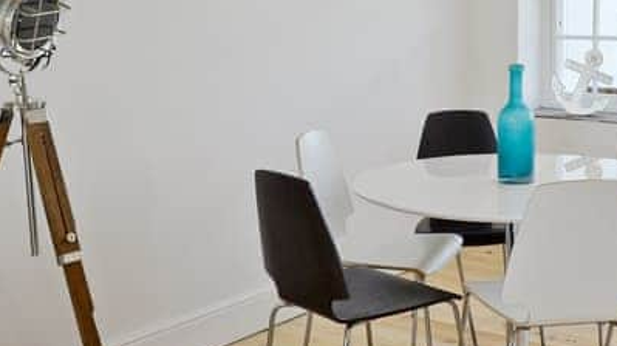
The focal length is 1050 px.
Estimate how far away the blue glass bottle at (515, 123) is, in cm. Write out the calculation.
Endpoints: (516, 63), (515, 184)
True size ≈ 38.8 cm
Size in pixels = √((516 − 515)² + (184 − 63)²) = 121 px
Depth = focal length × true size / size in pixels = 1050 × 38.8 / 121 = 336.7 cm
